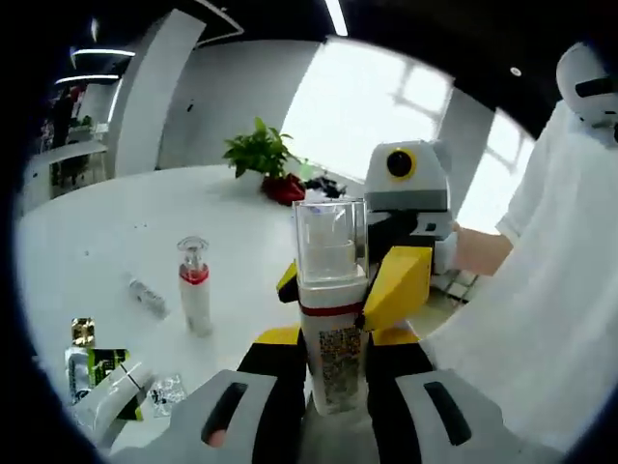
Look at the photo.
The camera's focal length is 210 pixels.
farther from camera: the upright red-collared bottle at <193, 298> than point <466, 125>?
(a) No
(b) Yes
(a) No
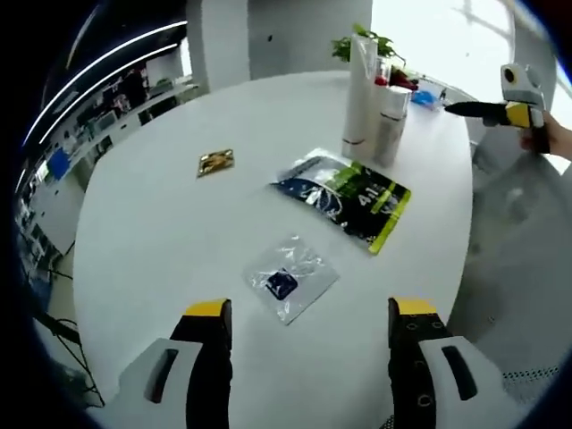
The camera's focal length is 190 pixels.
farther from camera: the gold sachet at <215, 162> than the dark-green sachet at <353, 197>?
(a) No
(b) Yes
(b) Yes
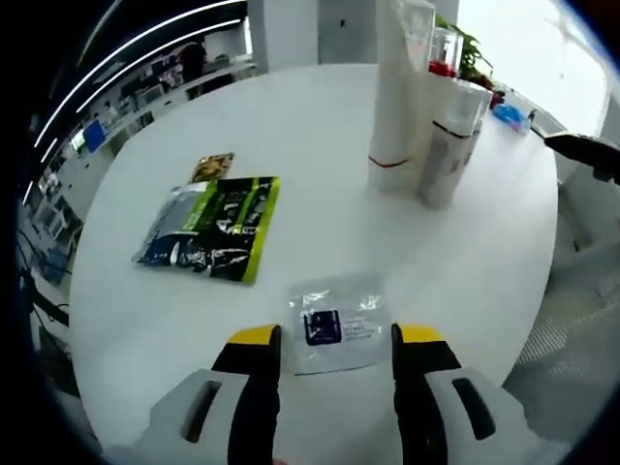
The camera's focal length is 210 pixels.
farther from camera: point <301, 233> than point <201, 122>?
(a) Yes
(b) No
(b) No
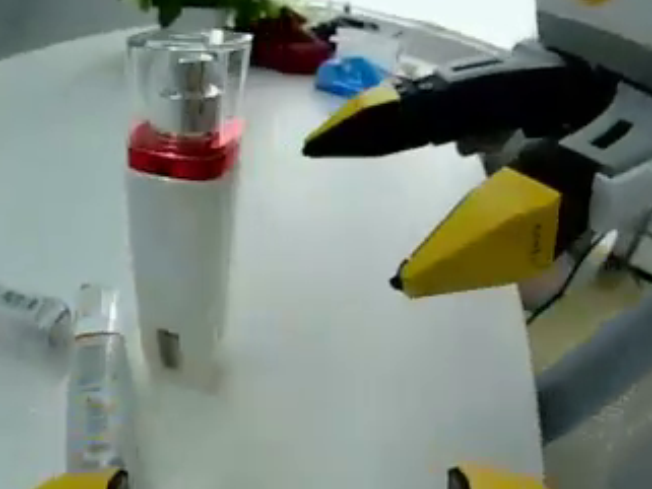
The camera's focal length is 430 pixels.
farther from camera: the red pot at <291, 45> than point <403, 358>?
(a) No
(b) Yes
(b) Yes
